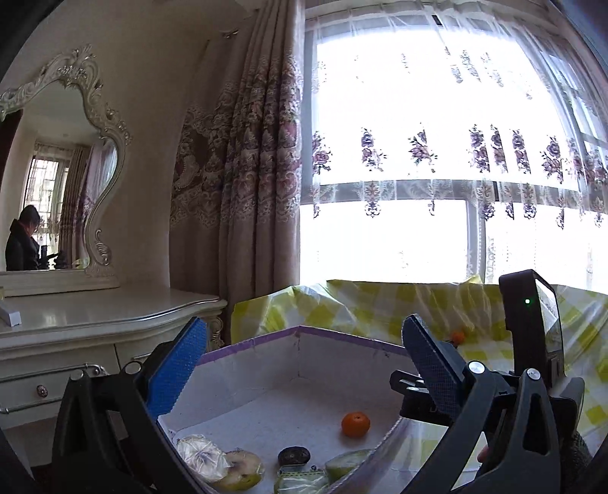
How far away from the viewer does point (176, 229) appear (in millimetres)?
909

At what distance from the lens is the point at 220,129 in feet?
2.571

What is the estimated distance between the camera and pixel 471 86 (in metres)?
0.565

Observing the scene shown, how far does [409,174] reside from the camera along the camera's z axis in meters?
0.714

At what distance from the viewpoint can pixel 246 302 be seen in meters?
0.444

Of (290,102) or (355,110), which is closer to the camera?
(290,102)

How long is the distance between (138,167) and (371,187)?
0.939 metres

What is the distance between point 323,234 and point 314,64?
2.690 ft

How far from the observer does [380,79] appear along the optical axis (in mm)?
727

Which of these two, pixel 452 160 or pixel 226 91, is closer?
pixel 452 160

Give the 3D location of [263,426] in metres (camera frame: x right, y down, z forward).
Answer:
(-0.064, 0.268, 0.284)

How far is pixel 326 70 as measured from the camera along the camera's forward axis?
82.5 cm

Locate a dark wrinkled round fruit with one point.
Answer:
(293, 455)

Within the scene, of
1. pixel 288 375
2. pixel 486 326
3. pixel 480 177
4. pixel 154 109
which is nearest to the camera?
pixel 288 375

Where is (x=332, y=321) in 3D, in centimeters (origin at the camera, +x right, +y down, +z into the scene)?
(6.7, 17.1, 56.2)

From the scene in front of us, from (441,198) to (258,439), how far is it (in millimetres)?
868

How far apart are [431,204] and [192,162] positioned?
0.974m

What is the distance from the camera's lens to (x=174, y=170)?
925 mm

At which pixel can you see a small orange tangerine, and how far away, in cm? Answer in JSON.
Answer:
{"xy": [355, 424], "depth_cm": 25.6}

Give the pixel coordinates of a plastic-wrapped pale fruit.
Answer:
(200, 454)
